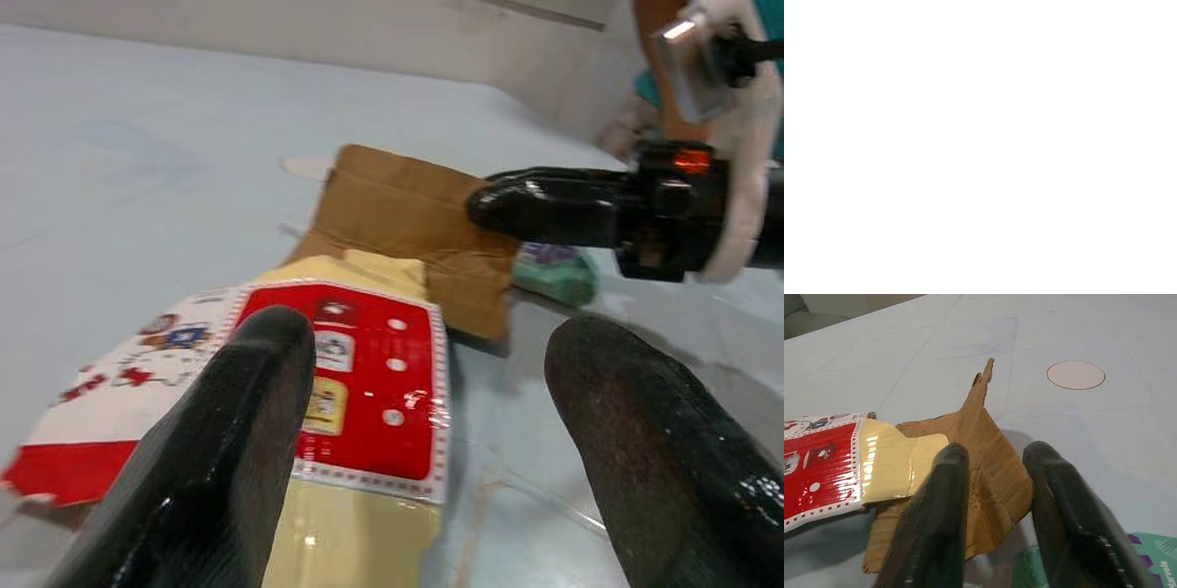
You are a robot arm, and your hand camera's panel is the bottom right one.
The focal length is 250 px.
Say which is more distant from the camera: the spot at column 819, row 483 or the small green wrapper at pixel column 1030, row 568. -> I'd go with the spot at column 819, row 483.
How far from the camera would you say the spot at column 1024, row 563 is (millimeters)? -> Roughly 105 millimeters from the viewpoint.
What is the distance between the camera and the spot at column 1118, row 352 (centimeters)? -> It's about 23.7 centimeters away.
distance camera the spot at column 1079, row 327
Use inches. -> 11.4 inches from the camera.
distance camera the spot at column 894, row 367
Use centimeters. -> About 26.5 centimeters from the camera.
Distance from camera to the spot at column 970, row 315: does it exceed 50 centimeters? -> No
